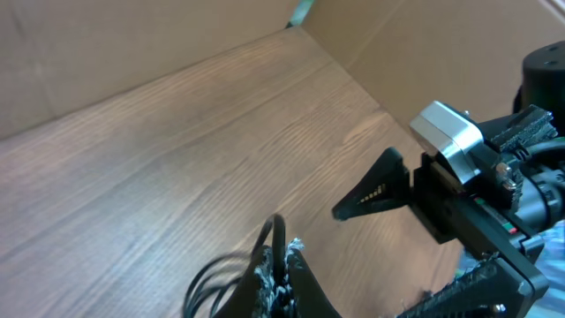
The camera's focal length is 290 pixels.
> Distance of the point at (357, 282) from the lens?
about 58.7 cm
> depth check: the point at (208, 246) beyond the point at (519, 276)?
yes
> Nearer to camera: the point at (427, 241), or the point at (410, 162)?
the point at (427, 241)
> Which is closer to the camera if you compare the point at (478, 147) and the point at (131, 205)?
the point at (478, 147)
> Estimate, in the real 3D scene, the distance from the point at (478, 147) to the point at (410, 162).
about 73.1 cm
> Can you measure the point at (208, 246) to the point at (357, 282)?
about 31.3 cm
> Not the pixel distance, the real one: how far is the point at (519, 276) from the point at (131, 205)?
about 50.6 cm
